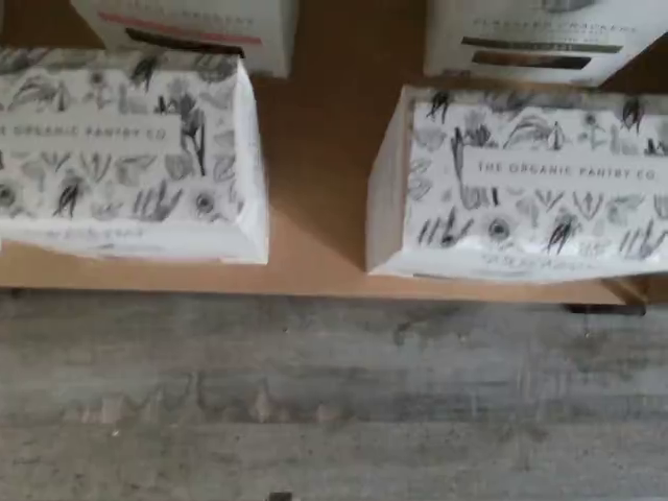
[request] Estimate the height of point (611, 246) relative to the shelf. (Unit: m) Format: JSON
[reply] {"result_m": 0.183}
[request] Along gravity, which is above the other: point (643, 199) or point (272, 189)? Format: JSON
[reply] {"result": "point (643, 199)"}
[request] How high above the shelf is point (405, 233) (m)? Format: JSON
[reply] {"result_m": 0.183}
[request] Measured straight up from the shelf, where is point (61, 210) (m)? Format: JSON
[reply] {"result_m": 0.183}
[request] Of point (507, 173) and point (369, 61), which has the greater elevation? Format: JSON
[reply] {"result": "point (507, 173)"}
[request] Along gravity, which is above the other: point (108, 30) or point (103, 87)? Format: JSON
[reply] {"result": "point (103, 87)"}
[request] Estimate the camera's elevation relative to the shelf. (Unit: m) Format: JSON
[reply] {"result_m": 0.414}
